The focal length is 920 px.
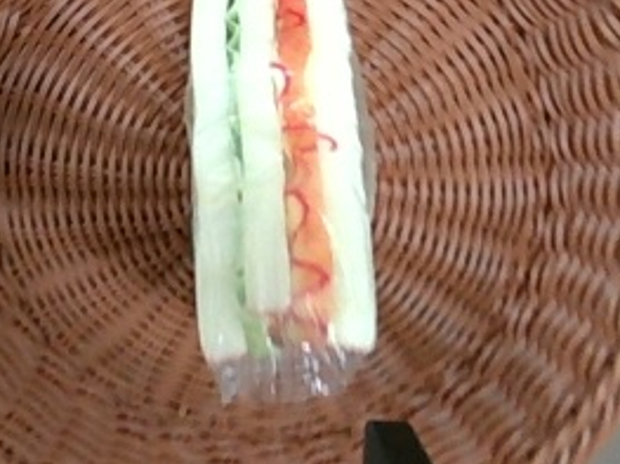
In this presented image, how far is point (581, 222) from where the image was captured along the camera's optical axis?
1.163 feet

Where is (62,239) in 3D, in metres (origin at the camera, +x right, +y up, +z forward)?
(-0.098, -0.003, 0.353)

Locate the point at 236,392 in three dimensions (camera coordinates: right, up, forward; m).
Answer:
(-0.021, -0.043, 0.255)

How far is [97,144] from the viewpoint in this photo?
0.343 meters

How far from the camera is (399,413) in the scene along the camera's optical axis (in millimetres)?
380

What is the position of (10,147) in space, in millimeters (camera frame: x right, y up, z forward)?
(-116, 33, 343)

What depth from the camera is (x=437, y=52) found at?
342 mm

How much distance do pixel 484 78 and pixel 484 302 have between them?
8.7 centimetres

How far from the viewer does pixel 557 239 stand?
0.363 meters

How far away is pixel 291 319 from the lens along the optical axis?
247 mm

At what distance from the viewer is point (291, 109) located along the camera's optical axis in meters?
0.268

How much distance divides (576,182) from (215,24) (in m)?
0.150

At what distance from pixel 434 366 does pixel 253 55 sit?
159mm

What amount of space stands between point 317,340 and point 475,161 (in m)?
0.135

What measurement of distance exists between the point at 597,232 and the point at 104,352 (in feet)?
0.629

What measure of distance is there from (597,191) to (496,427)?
3.71 inches

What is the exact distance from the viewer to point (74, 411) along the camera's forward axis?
14.13 inches

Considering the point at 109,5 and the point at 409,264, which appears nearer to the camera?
the point at 109,5

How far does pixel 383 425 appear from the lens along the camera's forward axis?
146mm
